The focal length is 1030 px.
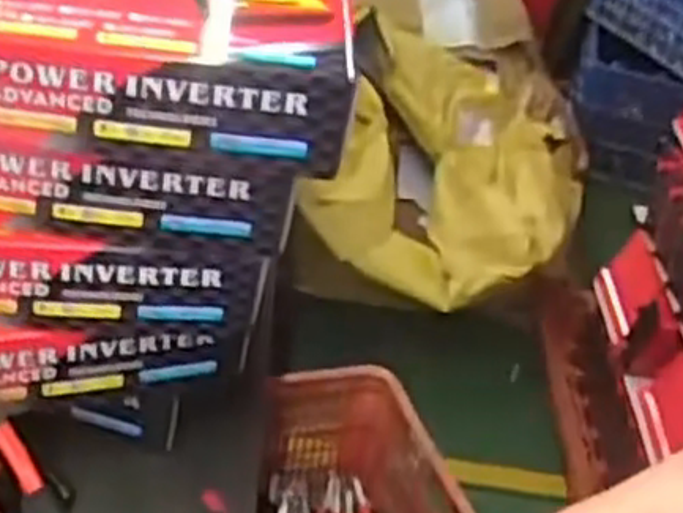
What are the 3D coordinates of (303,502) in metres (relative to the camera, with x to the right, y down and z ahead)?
(-0.063, 0.374, 1.614)

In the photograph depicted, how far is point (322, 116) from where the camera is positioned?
663 millimetres

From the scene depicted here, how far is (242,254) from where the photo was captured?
73.7 cm

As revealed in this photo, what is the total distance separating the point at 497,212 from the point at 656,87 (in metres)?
0.89

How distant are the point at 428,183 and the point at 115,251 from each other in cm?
154.6

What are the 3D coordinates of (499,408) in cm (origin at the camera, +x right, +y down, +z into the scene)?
(29.7, 28.9, 208.3)

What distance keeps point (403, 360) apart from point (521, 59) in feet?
3.06

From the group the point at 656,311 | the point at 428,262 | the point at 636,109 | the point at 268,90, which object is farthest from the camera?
the point at 636,109

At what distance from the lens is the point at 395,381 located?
1.62 meters

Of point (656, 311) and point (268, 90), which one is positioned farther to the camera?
point (656, 311)

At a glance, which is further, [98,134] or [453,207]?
[453,207]

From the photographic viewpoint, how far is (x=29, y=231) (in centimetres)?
70.6

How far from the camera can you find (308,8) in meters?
0.72

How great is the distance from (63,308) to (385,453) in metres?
1.02

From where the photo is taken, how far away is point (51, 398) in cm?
78.5

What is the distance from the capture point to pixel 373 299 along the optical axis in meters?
2.15

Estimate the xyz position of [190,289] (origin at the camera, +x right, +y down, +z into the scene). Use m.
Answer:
(-0.112, 0.024, 0.750)

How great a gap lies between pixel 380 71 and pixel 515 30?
617 millimetres

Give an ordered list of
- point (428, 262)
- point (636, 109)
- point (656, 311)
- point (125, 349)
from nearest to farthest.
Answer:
1. point (125, 349)
2. point (656, 311)
3. point (428, 262)
4. point (636, 109)

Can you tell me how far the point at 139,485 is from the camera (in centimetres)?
84.6

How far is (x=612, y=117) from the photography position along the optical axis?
2.67m

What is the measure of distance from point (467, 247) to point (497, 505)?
0.45m

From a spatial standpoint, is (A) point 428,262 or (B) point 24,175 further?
(A) point 428,262
